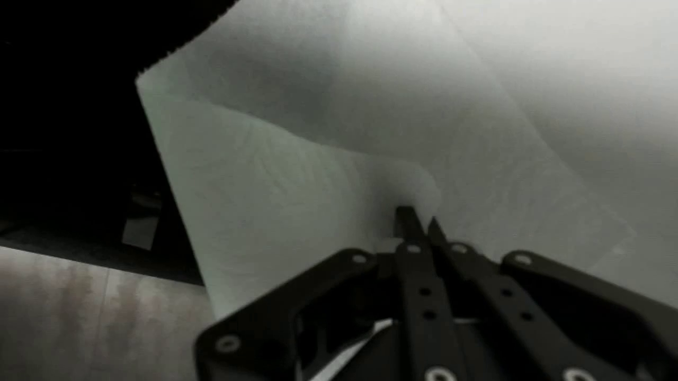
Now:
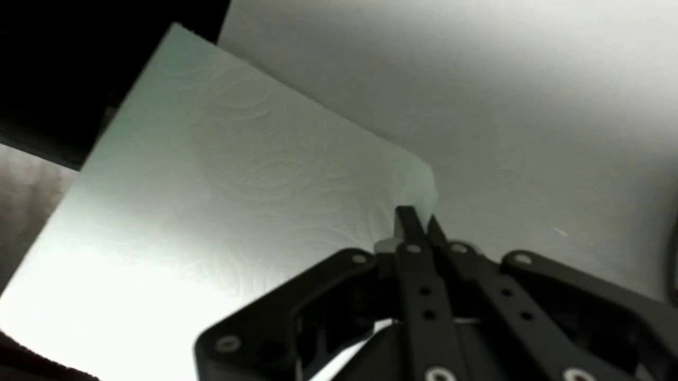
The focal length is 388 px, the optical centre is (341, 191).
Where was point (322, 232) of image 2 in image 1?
hidden
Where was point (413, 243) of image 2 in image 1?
on the gripper
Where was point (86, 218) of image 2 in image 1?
hidden
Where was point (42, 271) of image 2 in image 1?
out of view
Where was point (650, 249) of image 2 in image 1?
out of view
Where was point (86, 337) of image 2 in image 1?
out of view
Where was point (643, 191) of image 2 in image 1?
out of view
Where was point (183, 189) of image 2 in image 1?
hidden
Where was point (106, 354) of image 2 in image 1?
out of view
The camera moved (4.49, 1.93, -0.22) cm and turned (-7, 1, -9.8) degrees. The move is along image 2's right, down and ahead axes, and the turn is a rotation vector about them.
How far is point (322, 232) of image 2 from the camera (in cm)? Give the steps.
Match in image 1: hidden, so can't triangulate
Depth by eye: about 18.6 cm
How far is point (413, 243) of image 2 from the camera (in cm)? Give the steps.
Match in image 1: it moves with the camera, so can't triangulate
Depth by eye: about 13.1 cm
